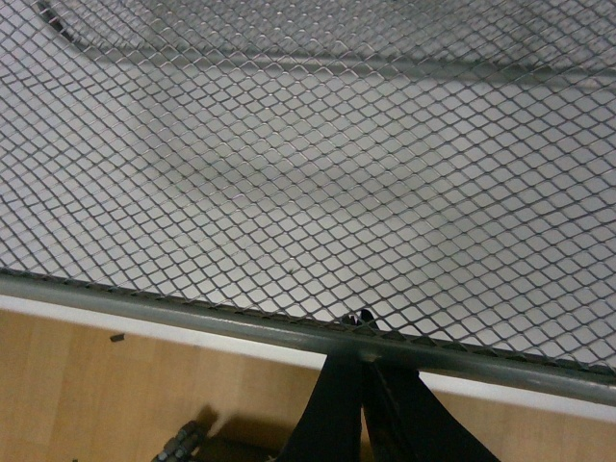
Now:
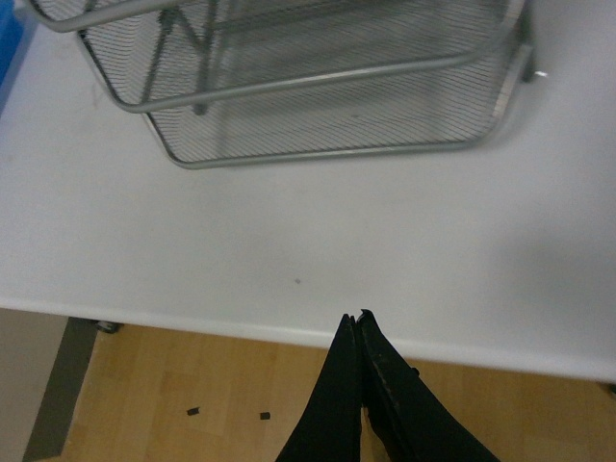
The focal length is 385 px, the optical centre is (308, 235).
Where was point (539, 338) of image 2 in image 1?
out of view
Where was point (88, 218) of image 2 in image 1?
out of view
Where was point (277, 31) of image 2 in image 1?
out of view
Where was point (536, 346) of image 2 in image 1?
out of view
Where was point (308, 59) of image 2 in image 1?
out of view
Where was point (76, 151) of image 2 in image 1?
out of view
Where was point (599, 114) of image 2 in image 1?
out of view
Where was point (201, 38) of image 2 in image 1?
out of view
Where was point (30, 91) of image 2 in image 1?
out of view
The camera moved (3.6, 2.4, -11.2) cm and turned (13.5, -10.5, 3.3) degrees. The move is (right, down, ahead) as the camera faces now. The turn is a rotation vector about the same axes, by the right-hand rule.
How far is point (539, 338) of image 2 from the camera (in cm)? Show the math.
Same point in image 1: out of view, so can't triangulate
Depth by eye ≈ 22.3 cm
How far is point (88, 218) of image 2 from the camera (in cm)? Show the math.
Same point in image 1: out of view, so can't triangulate
Depth by eye ≈ 38.9 cm
